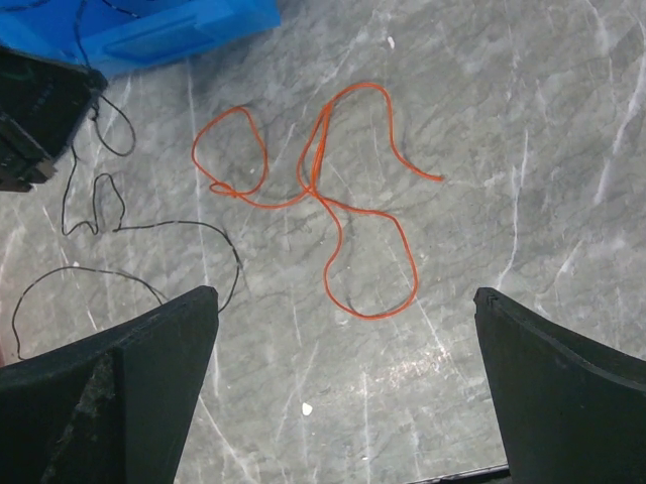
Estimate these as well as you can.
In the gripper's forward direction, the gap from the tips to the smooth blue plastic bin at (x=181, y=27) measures 7.1 inches.
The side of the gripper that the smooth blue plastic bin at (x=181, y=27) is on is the left.
